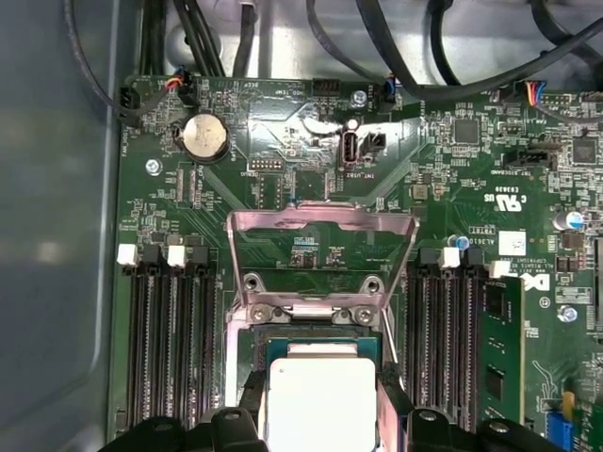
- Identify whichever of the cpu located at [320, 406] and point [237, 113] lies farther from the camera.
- point [237, 113]
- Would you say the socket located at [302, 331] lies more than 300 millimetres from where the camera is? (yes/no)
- no
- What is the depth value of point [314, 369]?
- approx. 150 millimetres
